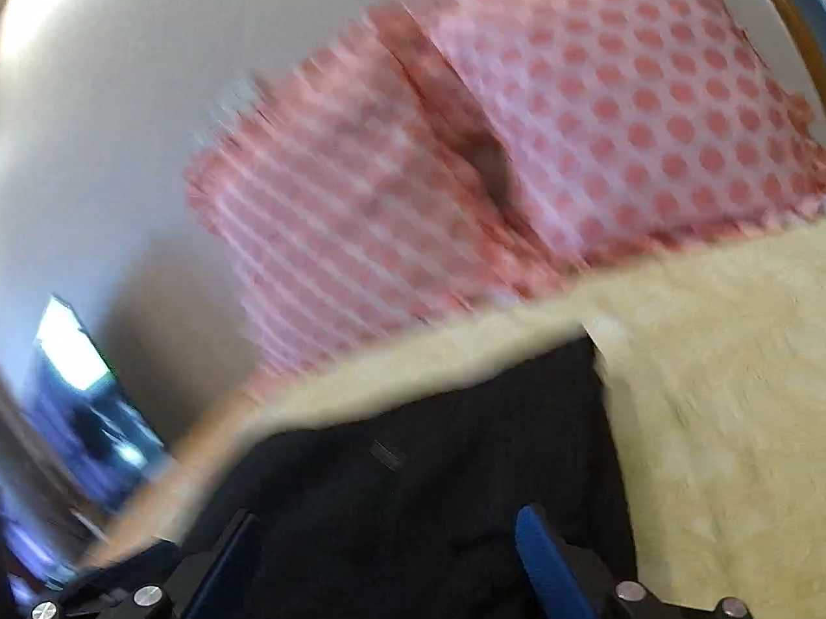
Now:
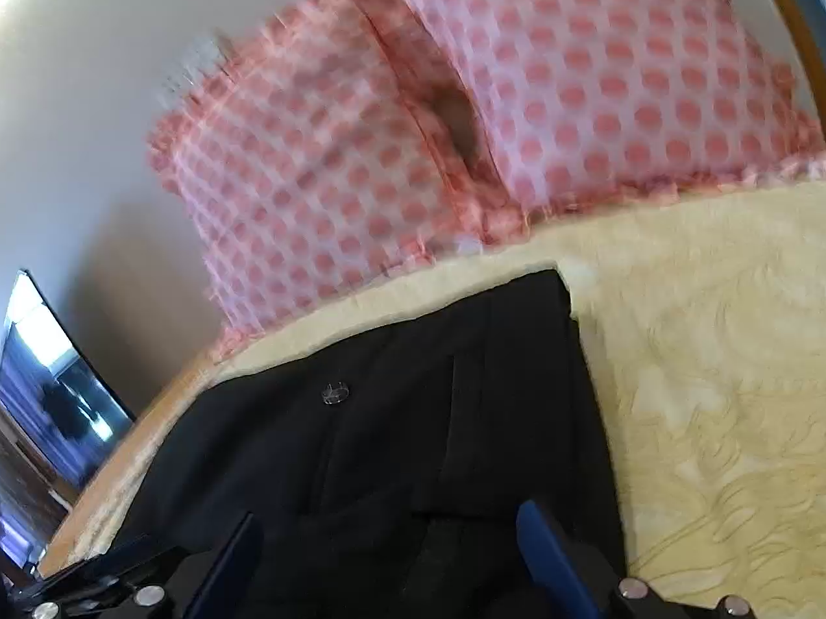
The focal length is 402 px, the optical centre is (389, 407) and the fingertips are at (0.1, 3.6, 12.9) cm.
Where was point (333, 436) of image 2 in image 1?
[388, 494]
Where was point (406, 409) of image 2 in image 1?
[454, 472]
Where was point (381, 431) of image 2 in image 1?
[432, 492]
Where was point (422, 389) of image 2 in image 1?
[468, 453]
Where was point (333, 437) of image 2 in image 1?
[388, 495]
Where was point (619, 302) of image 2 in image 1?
[647, 363]
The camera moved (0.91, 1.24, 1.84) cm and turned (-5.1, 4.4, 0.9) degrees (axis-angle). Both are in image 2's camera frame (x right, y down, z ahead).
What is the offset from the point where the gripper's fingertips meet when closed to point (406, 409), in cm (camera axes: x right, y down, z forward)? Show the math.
Same point in image 1: (454, 472)
Lens distortion: small
Without the rotation = (454, 472) rotated by (5.1, -4.4, -0.9) degrees = (423, 434)
Parallax in y = 434 - 409 = 25 px
Pixels from centre = 434 - 407 = 27 px
Depth = (focal length * move down - pixels from centre * move ahead) / parallax = (402 * 1.24 - 27 * 1.84) / 25 = (498.48 - 49.68) / 25 = 448.8 / 25 = 18.0 cm
Right of the camera = (x - centre x) * depth / focal length = (406 - 389) * 18.0 / 402 = 0.8 cm
Down from the camera = (y - centre y) * depth / focal length = (409 - 407) * 18.0 / 402 = 0.1 cm
Offset = (right, down, depth) - fingertips = (0.8, 0.1, 18.0) - (0.1, 3.6, 12.9) = (0.7, -3.5, 5.1) cm
Between the fingers? no
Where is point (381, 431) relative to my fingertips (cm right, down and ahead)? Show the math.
Same point in image 1: (432, 492)
Lens distortion: small
Without the rotation = (432, 492) rotated by (5.1, -4.4, -0.9) degrees = (402, 454)
Parallax in y = 454 - 431 = 23 px
Pixels from centre = 454 - 407 = 47 px
Depth = (focal length * move down - pixels from centre * move ahead) / parallax = (402 * 1.24 - 47 * 1.84) / 23 = (498.48 - 86.48) / 23 = 412 / 23 = 17.9 cm
Right of the camera = (x - centre x) * depth / focal length = (381 - 389) * 17.9 / 402 = -0.4 cm
Down from the camera = (y - centre y) * depth / focal length = (431 - 407) * 17.9 / 402 = 1.1 cm
Offset = (right, down, depth) - fingertips = (-0.4, 1.1, 17.9) - (0.1, 3.6, 12.9) = (-0.5, -2.5, 5.0) cm
Between the fingers? no
